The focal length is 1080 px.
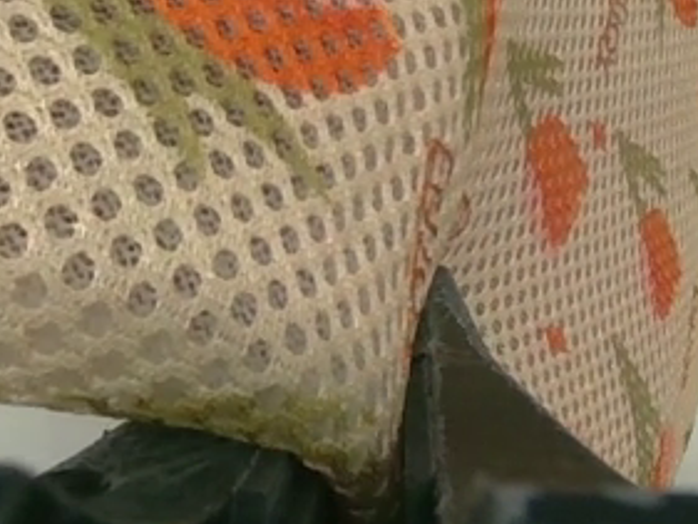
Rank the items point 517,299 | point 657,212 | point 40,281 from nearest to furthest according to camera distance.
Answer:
point 40,281 < point 517,299 < point 657,212

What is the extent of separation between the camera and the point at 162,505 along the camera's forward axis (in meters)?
0.072

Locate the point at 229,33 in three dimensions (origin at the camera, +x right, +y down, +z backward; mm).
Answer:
(-10, -19, -90)

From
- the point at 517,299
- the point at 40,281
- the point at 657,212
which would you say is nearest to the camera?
the point at 40,281

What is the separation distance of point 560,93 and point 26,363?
0.110m

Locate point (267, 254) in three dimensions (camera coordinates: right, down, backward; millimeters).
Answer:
(-6, -1, -86)

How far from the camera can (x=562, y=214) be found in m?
0.172

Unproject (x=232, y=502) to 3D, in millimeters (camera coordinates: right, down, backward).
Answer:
(-7, 15, -71)

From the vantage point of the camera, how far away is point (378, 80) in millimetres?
98

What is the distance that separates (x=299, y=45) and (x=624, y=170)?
110 millimetres

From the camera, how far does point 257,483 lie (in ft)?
0.258

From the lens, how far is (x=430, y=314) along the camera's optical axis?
0.118 metres

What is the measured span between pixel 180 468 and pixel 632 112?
134 mm

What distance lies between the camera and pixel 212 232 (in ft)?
0.273

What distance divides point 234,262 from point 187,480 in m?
0.017

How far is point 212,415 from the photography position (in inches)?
3.44

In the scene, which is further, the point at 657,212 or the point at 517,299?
the point at 657,212

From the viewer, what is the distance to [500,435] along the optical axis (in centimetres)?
8.6

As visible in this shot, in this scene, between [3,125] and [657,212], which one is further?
[657,212]

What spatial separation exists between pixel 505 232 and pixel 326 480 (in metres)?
0.075

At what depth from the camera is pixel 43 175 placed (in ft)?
0.257

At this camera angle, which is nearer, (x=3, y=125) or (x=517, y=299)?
(x=3, y=125)
